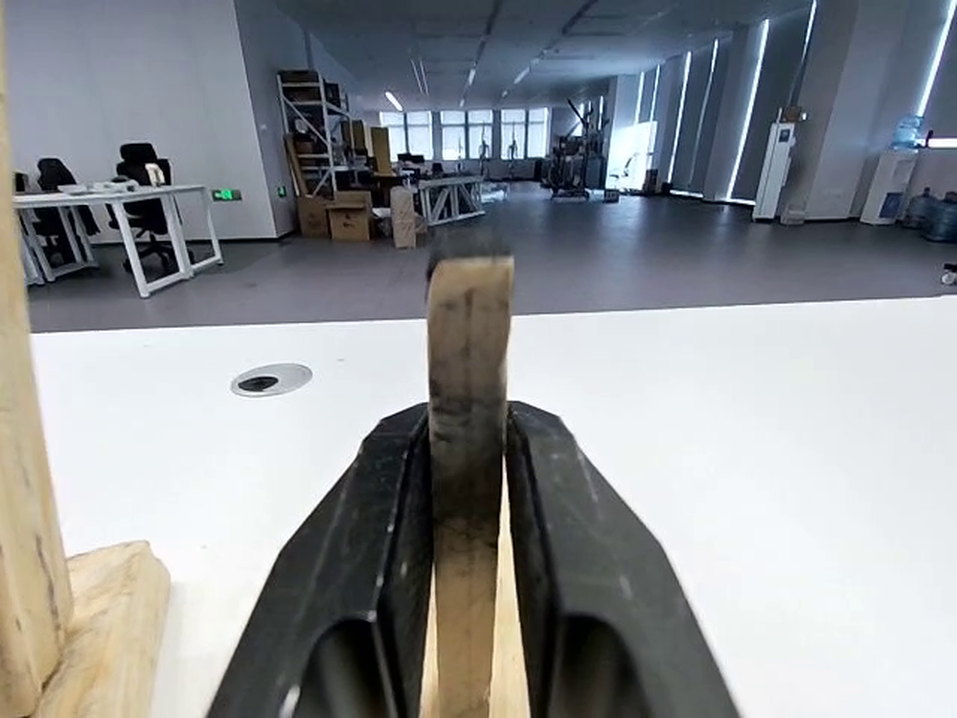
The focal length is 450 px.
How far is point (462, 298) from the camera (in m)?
0.070
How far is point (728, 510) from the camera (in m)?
0.222
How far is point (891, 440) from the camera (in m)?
0.272
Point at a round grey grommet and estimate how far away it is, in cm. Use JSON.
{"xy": [274, 380], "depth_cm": 35.8}
